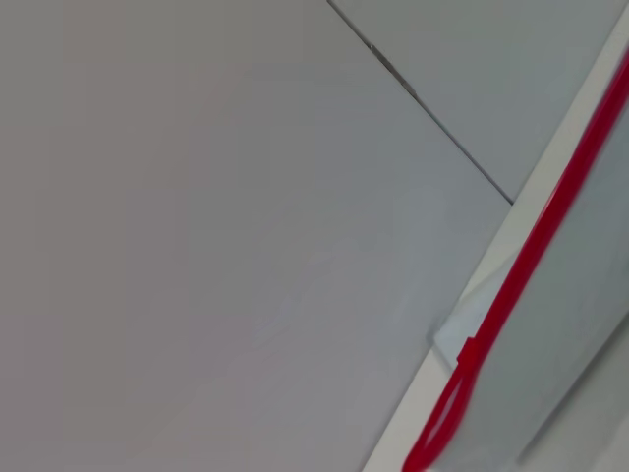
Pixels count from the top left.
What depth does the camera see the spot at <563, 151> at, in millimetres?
456 millimetres.
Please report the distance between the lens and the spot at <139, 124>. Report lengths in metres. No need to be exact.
0.33 metres.
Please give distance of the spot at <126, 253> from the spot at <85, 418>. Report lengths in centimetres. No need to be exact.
9 centimetres.
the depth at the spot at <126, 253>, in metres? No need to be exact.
0.33 metres.
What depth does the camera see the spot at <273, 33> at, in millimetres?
364 millimetres.
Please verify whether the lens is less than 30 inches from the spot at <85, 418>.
Yep.
